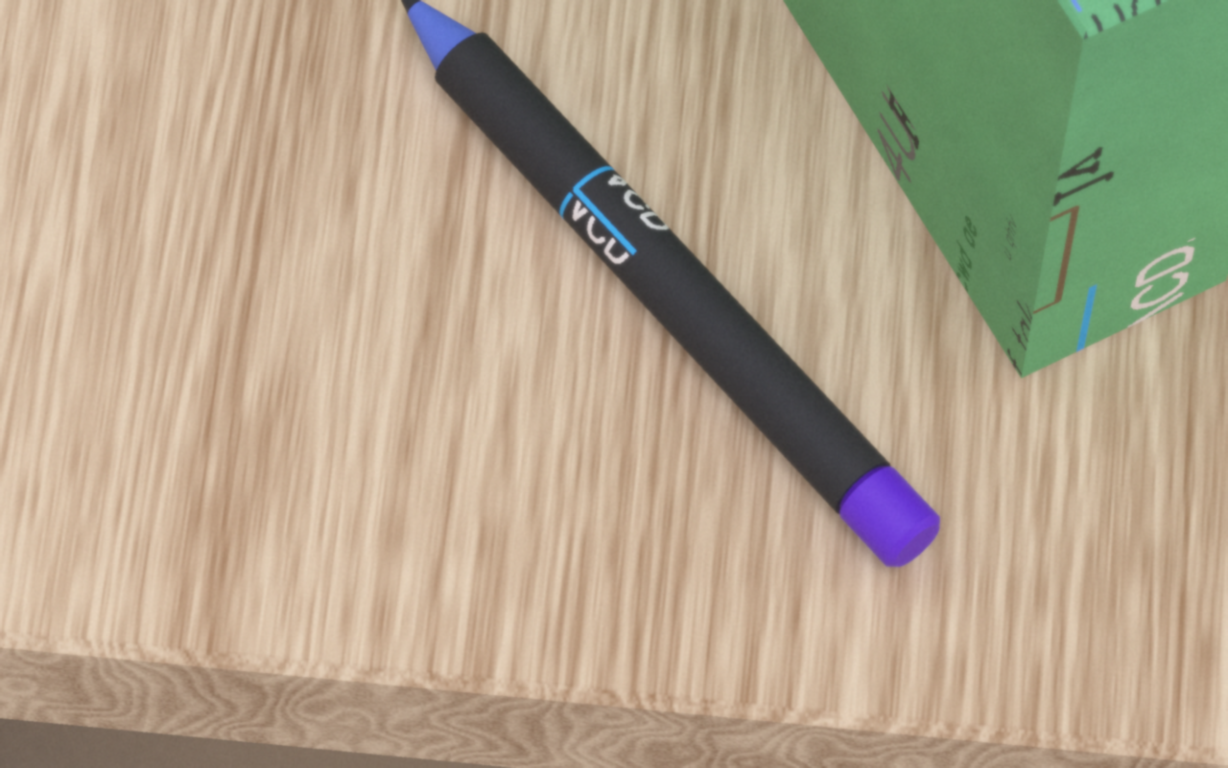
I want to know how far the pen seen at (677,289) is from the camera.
I'd estimate 78cm.
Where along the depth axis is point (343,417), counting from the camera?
Close to 78cm.
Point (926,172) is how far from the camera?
About 78cm.
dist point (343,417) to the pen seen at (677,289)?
Best guess: 5cm.
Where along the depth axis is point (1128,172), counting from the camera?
Roughly 74cm.
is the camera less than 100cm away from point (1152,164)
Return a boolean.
True
